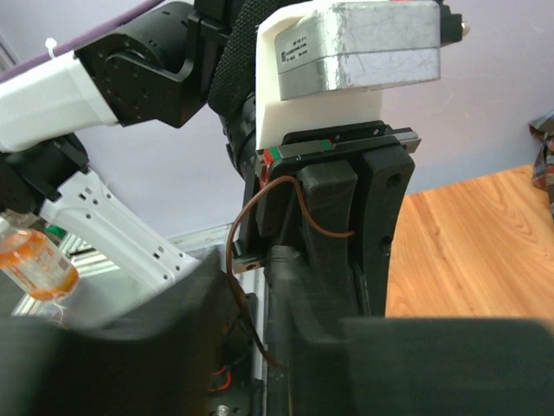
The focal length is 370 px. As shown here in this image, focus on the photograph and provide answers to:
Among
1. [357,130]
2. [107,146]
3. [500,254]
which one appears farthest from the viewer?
[107,146]

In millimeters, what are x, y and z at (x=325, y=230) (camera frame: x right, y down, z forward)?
(20, 9, 157)

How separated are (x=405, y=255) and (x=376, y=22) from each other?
0.53 m

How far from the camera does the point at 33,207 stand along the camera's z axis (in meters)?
0.37

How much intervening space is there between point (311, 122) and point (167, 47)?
0.12 m

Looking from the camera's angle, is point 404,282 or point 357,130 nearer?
point 357,130

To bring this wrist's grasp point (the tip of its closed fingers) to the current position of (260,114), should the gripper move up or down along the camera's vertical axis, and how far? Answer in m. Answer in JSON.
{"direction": "up", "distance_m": 0.056}

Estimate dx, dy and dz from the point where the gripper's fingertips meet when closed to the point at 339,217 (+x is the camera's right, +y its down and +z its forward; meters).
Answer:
(0.036, -0.015, 0.007)

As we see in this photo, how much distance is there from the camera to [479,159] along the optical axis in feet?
2.31

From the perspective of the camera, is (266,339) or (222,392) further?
(266,339)

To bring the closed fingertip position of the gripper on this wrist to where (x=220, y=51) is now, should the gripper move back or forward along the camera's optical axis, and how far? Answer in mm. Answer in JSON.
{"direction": "forward", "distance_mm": 66}

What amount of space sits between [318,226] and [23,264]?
2.490ft

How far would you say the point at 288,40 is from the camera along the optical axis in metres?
0.13

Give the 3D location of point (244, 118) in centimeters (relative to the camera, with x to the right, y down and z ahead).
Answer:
(-1.8, -5.0, 20.8)

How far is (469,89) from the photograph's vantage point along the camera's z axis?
62.9 cm

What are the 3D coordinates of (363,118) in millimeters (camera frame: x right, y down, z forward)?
(37, -39, 162)

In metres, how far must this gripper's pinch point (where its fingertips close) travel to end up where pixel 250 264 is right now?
0.06

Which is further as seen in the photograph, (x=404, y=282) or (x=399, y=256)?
(x=399, y=256)

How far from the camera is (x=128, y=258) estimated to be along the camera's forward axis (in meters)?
0.41

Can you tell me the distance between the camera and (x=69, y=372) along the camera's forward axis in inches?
1.51

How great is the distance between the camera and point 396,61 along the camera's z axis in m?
0.11

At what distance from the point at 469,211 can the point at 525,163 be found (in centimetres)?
19.5

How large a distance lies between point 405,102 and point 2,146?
58.0cm

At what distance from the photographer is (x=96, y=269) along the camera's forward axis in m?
0.83

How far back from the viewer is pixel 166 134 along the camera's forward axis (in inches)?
27.00

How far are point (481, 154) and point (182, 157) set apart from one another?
56.5cm

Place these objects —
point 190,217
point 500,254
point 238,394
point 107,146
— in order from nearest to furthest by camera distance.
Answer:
1. point 238,394
2. point 500,254
3. point 107,146
4. point 190,217
